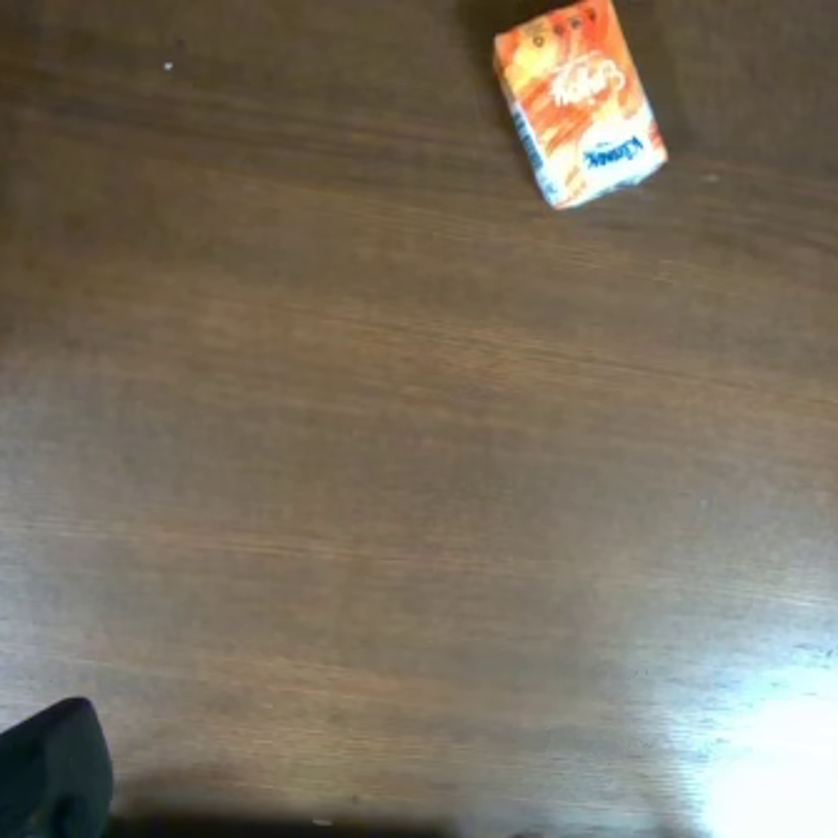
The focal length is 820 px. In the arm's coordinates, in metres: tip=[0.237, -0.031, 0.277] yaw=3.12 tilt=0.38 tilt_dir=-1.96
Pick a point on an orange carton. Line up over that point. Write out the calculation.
Orange carton: pixel (566, 66)
Spot straight below the gripper: (422, 460)
Gap right in the image ~ 0.058 m
Gap up in the image ~ 0.169 m
Image right, in the arm's axes = (cos(yaw), sin(yaw)) = (cos(3.12), sin(3.12)) = (-1.000, 0.022)
Image up, in the arm's axes = (-sin(yaw), cos(yaw)) = (-0.022, -1.000)
Move = gap right * image right + gap up * image up = 0.058 * (-1.000, 0.022) + 0.169 * (-0.022, -1.000) = (-0.062, -0.168) m
Target = tip + move = (0.237, -0.031) + (-0.062, -0.168) = (0.175, -0.199) m
Length of the move = sqrt((-0.062)**2 + (-0.168)**2) = 0.179 m
Lined up before moving (within 0.02 m)? 0.179 >= 0.02, so no
